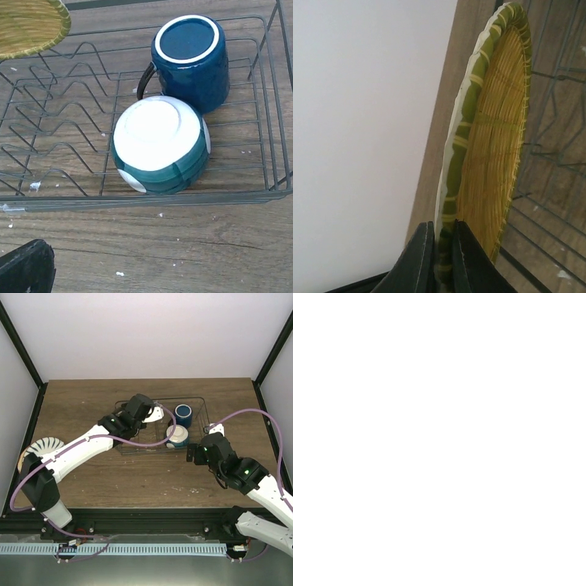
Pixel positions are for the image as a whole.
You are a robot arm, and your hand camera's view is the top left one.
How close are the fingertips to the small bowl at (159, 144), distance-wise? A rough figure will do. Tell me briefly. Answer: Around 185 millimetres, I'd say.
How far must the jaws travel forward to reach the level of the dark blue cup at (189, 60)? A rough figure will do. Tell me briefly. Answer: 233 millimetres forward.
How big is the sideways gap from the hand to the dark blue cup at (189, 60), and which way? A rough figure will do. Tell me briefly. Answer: My estimate is 7 millimetres to the right.
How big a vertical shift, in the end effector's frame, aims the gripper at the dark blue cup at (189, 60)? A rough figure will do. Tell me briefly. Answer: Around 42 millimetres up, I think.
